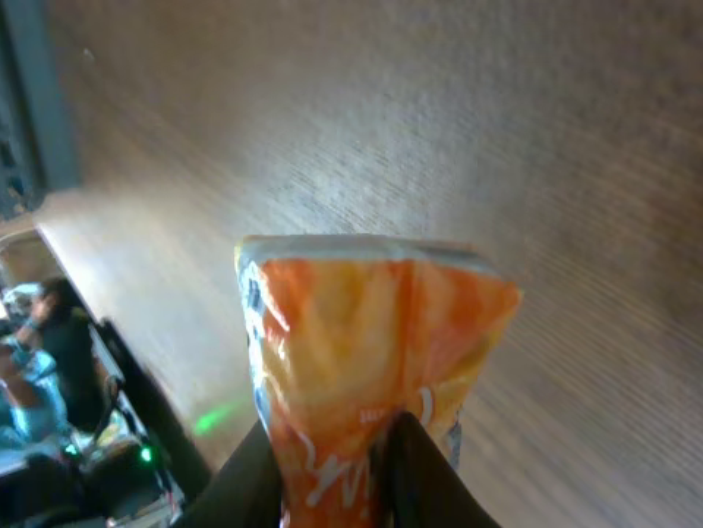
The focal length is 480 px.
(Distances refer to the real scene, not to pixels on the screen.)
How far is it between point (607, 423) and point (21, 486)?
18.75 inches

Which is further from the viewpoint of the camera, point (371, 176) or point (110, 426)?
point (110, 426)

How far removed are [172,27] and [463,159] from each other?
0.176 m

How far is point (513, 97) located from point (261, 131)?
11.5 cm

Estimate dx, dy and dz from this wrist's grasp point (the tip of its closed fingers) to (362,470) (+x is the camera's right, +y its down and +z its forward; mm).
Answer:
(6, 0, -14)

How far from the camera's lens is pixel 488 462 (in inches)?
6.45

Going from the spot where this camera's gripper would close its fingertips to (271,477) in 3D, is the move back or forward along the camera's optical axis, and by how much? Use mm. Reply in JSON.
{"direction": "back", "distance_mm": 22}

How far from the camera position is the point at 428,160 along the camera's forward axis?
142mm

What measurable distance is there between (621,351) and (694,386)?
0.051 ft

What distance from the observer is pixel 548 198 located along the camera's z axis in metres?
0.118

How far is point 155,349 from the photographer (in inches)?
18.08

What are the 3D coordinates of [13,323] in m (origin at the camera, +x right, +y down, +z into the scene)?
(-1.362, 0.239, 1.851)

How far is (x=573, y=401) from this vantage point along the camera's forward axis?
13.2cm

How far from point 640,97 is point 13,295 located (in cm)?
246.1

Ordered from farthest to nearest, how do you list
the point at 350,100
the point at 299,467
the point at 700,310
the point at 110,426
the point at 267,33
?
1. the point at 110,426
2. the point at 267,33
3. the point at 350,100
4. the point at 700,310
5. the point at 299,467

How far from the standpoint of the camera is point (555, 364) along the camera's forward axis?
0.434 feet

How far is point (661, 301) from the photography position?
10.7 centimetres

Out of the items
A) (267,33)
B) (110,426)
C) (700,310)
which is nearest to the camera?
(700,310)

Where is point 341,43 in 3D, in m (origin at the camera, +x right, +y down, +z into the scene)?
(-0.003, -0.071, 0.152)

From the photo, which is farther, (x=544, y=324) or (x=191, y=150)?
(x=191, y=150)

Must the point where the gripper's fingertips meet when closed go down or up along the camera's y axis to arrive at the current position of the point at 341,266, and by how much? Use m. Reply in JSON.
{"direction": "up", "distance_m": 0.034}

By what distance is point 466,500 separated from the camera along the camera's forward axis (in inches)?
2.45

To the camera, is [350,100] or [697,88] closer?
[697,88]

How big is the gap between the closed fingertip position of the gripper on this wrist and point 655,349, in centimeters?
7.7

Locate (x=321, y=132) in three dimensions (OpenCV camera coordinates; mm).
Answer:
(-11, -48, 173)

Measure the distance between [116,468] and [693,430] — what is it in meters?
0.486

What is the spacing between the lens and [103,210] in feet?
1.436
